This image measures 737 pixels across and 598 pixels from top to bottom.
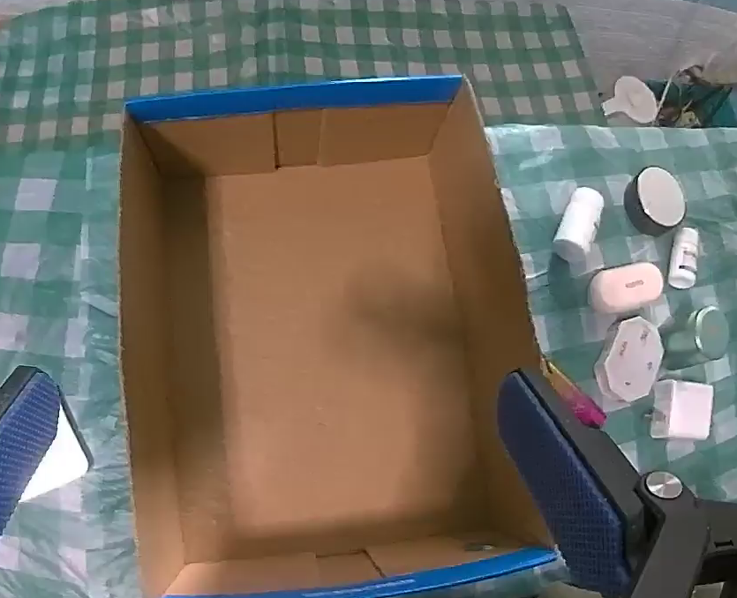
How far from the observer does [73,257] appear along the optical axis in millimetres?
379

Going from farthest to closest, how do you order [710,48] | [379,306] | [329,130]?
[710,48] > [379,306] > [329,130]

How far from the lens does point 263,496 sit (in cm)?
36.2

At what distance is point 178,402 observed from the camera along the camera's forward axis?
36.8 centimetres

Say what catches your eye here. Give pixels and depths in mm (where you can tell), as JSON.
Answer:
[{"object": "pink lighter", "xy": [588, 407]}, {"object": "box wall", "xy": [517, 326], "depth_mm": 315}]

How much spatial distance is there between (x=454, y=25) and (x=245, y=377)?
0.787 meters

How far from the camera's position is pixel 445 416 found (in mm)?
394

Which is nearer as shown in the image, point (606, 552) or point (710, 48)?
point (606, 552)

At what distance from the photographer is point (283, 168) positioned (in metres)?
0.419

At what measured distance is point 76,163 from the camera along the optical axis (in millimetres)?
396

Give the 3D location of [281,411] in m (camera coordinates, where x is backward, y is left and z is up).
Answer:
(-0.378, 0.060, -0.081)

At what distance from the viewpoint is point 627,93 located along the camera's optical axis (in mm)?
1061

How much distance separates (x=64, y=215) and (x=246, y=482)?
0.835ft

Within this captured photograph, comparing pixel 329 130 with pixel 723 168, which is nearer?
pixel 329 130

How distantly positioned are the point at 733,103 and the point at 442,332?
1424 millimetres

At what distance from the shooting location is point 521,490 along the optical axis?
1.060ft

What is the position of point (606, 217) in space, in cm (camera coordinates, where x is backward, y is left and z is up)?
(-45.5, -21.9, 6.5)

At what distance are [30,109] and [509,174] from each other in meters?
0.788
